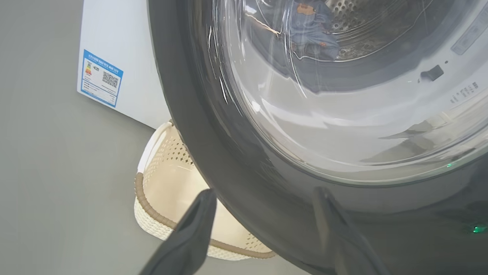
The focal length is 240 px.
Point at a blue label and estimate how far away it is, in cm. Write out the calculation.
Location: (100, 78)
Edge pixels: (81, 75), (120, 83)
Span in the image = sqrt((120 - 81)^2 + (83 - 75)^2) = 40 px
Real span ≈ 7.6 cm
Depth = focal length * real span / span in the image = 240 * 7.6 / 40 = 45.6 cm
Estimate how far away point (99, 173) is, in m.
0.43
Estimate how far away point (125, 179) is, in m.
0.46
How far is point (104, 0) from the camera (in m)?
0.33
